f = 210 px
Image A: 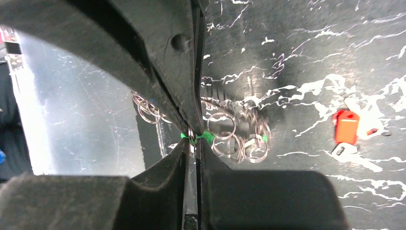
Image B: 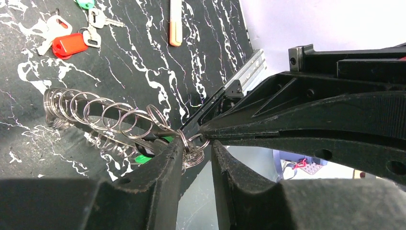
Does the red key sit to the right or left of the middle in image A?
right
